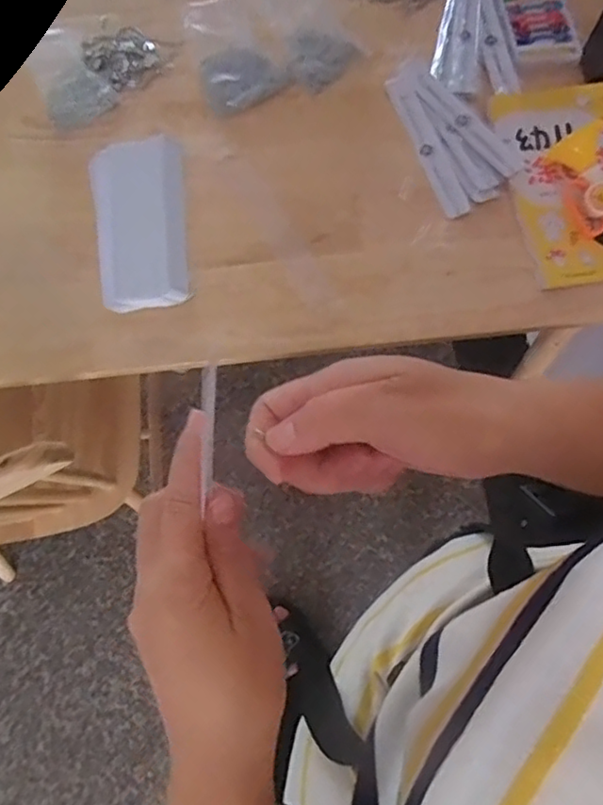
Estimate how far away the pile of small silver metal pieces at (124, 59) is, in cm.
75.5
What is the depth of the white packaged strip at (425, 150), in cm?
71.0
